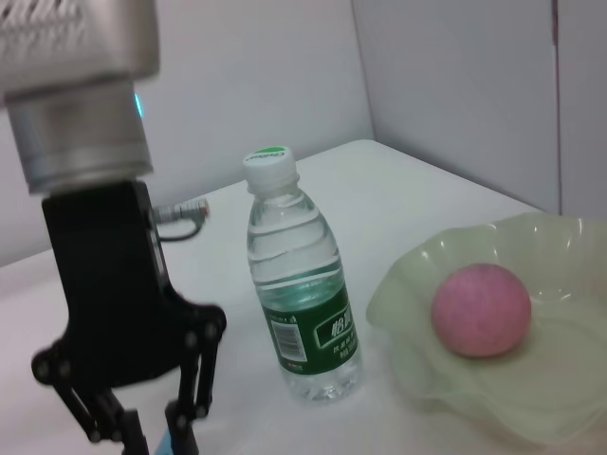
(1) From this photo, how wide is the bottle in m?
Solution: 0.059
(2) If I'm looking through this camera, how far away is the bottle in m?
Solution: 0.365
